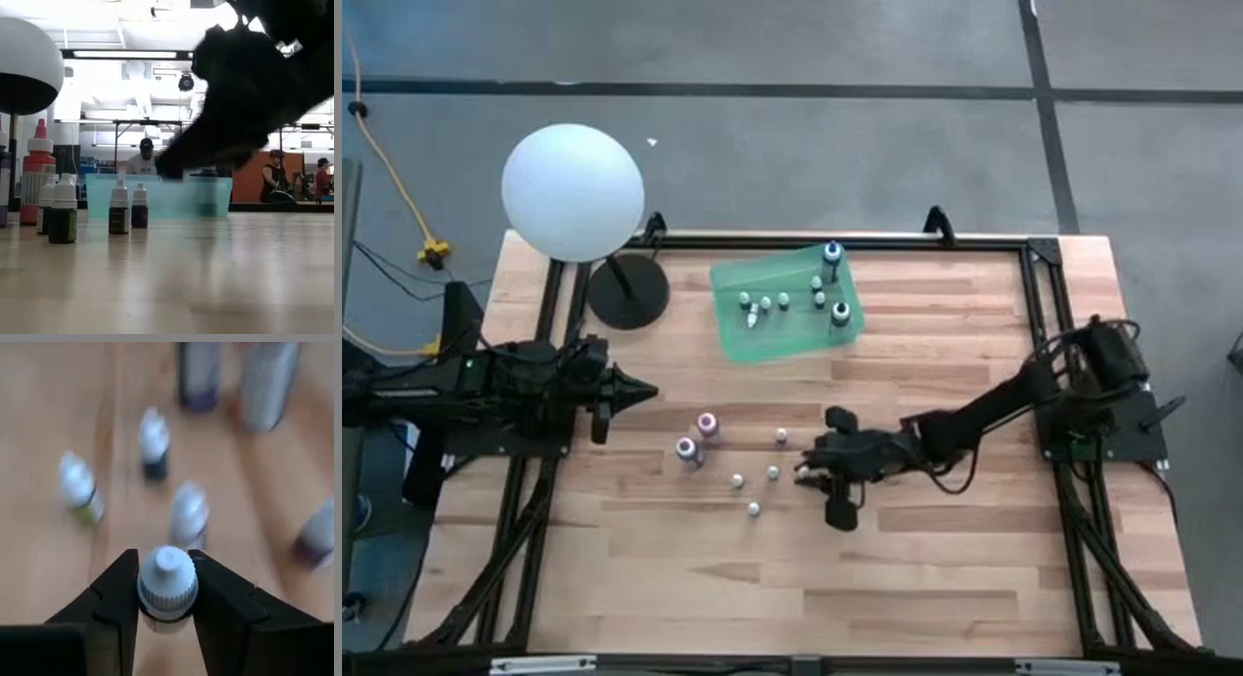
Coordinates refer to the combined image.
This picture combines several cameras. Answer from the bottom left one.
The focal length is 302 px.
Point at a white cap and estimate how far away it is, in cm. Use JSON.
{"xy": [166, 580], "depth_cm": 7.6}
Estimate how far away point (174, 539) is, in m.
0.15
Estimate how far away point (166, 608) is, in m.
0.08
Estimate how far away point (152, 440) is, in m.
0.18
